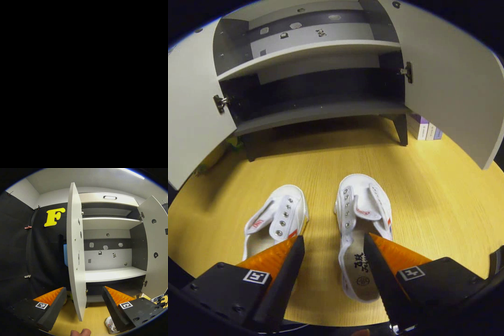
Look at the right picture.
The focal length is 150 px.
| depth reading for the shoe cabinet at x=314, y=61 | 17.3 inches. |
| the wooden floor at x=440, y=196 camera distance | 9.9 inches. |
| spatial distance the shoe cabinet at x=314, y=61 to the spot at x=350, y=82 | 7.1 inches. |
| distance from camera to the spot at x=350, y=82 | 19.9 inches. |
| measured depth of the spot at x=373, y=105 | 13.0 inches. |
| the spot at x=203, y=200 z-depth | 12.2 inches. |
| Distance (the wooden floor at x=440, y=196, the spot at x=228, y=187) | 21.0 inches. |
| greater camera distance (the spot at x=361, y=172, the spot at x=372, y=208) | The spot at x=361, y=172. |
